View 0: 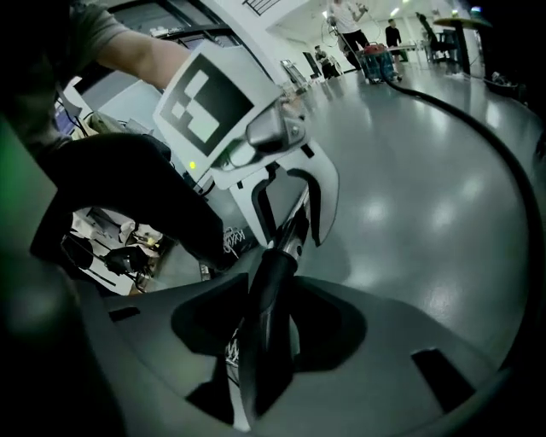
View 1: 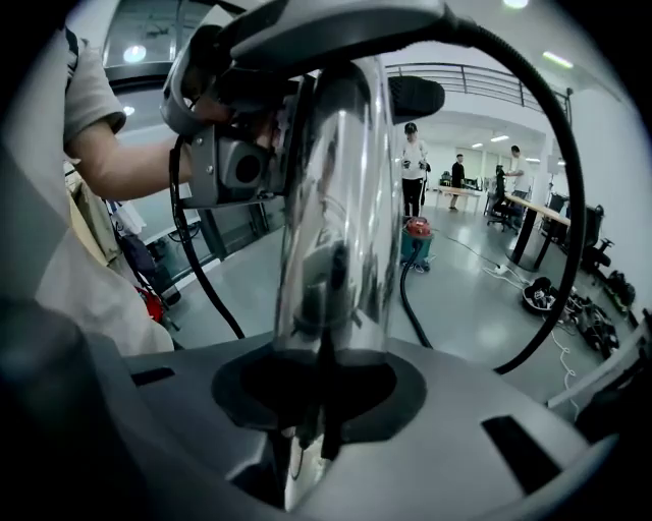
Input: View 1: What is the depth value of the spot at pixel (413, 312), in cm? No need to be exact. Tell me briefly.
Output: Looks like 100 centimetres.
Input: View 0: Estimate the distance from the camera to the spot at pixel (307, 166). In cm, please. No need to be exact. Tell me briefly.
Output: Maybe 11 centimetres.
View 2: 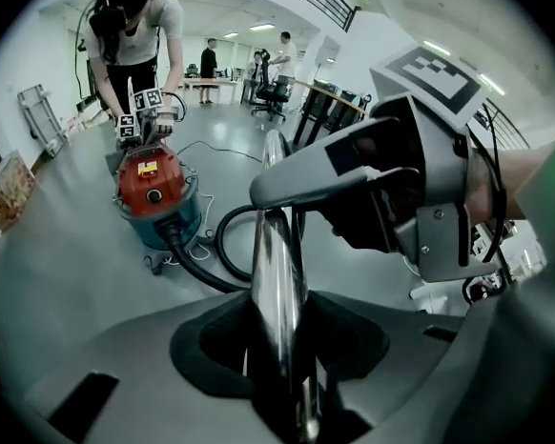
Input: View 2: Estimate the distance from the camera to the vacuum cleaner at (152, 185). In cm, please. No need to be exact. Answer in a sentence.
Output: It's 34 centimetres away.
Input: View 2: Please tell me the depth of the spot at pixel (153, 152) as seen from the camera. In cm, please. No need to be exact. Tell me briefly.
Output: Roughly 37 centimetres from the viewpoint.
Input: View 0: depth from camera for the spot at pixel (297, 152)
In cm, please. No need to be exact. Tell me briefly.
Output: Looks like 10 centimetres.
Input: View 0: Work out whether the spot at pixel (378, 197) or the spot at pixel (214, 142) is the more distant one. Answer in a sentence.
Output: It would be the spot at pixel (378, 197).
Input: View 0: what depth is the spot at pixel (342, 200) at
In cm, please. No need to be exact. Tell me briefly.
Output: Looks like 37 centimetres.
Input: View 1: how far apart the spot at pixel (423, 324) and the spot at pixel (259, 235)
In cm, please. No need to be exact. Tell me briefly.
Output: Estimated: 255 centimetres.
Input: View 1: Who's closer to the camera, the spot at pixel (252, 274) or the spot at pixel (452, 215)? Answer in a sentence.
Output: The spot at pixel (252, 274) is closest.
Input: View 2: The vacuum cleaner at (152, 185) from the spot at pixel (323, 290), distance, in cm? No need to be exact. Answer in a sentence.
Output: They're about 89 centimetres apart.
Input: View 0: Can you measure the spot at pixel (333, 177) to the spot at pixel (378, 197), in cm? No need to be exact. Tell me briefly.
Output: 32 centimetres or so.
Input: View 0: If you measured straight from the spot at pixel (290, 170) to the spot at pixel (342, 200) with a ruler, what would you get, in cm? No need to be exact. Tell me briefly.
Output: Just about 34 centimetres.
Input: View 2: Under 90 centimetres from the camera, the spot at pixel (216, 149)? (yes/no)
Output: No.
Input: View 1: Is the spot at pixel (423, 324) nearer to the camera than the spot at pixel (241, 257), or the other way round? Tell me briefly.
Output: Going with the spot at pixel (423, 324).
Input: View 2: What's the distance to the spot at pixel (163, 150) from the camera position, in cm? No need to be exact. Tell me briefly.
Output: Around 39 centimetres.
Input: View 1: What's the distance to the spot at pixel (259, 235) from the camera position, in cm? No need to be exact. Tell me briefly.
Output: 254 centimetres or so.
